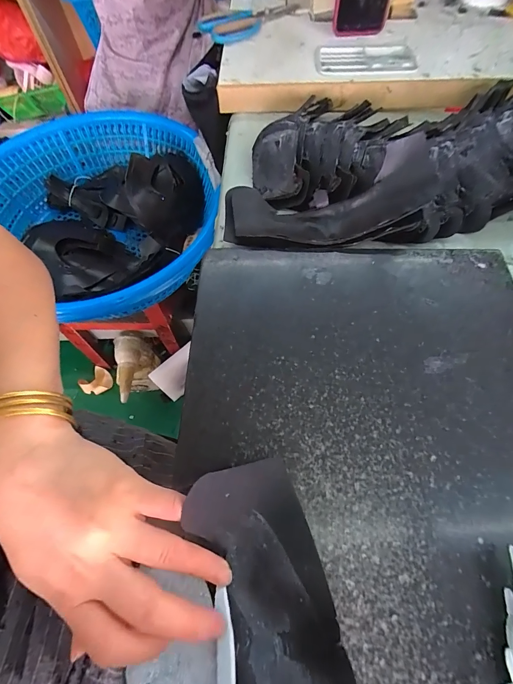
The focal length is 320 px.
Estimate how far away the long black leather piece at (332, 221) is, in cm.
32.9
